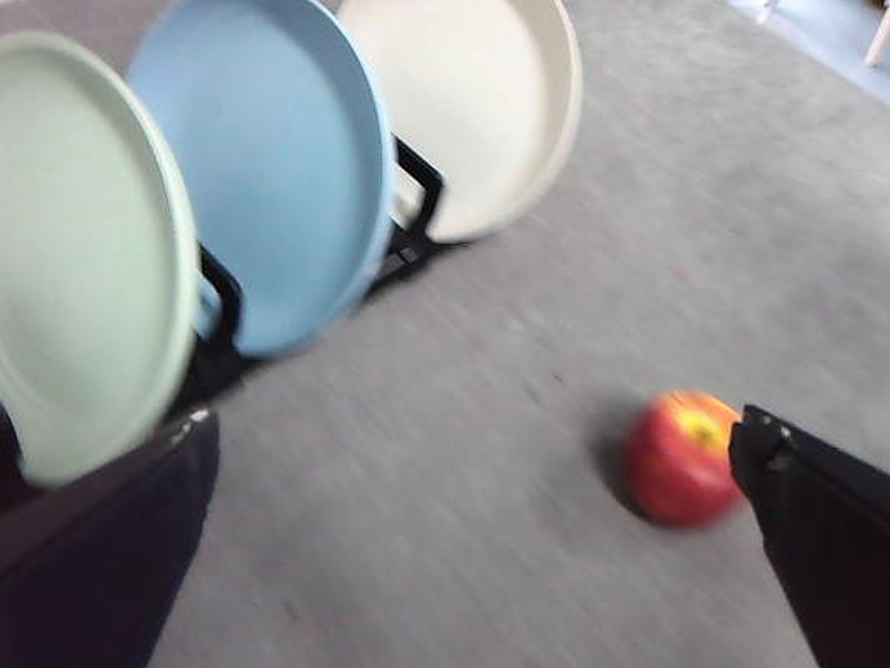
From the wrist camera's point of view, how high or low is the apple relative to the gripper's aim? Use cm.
16.3 cm down

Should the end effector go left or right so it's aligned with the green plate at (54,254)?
left

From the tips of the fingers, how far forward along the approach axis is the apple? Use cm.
24.2 cm

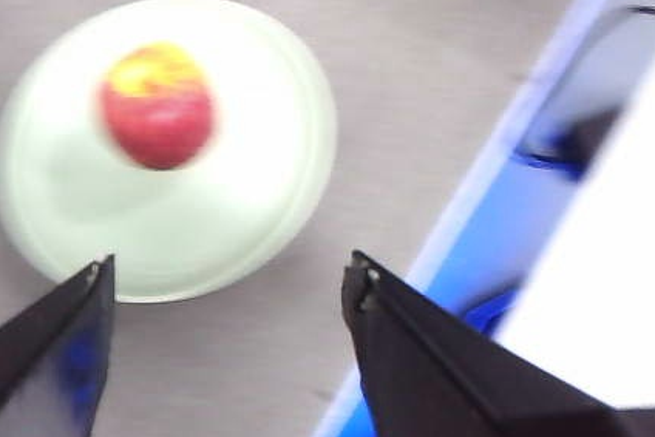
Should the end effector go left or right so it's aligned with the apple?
left

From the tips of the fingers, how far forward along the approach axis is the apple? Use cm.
17.2 cm

